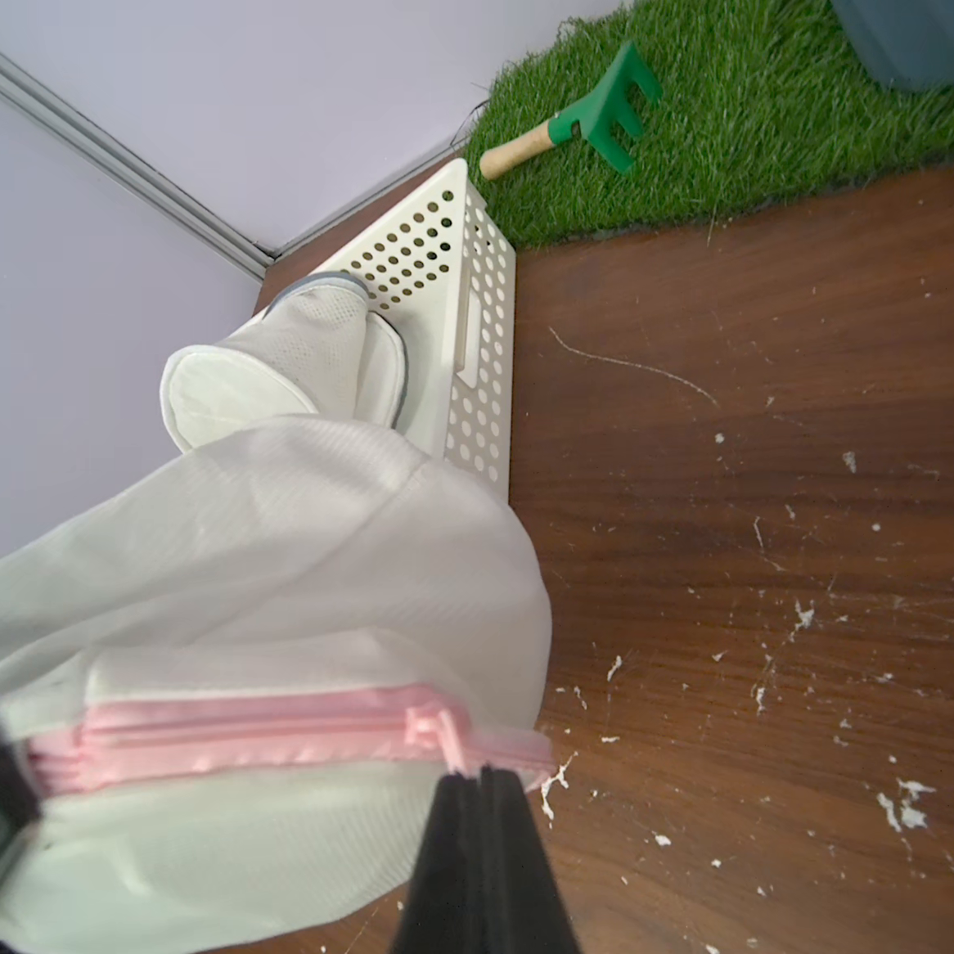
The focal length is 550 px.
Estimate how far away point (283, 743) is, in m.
0.106
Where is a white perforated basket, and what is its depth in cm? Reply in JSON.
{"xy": [465, 376], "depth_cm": 34.8}
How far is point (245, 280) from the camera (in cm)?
85.1
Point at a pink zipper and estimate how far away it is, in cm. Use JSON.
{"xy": [132, 741], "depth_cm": 10.1}
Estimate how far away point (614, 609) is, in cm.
29.2
